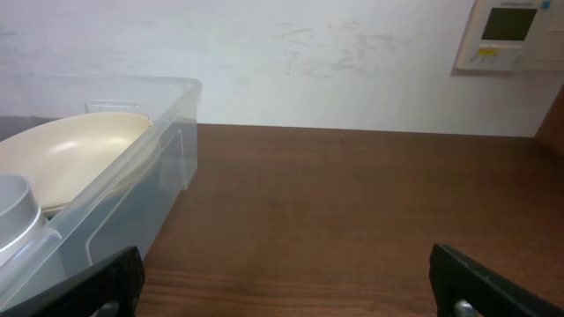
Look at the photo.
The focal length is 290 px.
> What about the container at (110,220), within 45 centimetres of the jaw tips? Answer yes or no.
yes
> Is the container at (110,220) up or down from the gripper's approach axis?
down
